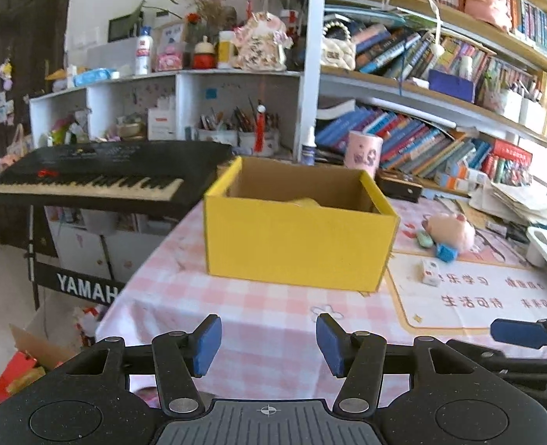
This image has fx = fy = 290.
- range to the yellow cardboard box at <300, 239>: 34.9 cm.
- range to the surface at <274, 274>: 37.5 cm.
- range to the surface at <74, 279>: 89.3 cm.
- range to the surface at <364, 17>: 64.3 cm.
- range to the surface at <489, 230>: 63.7 cm.
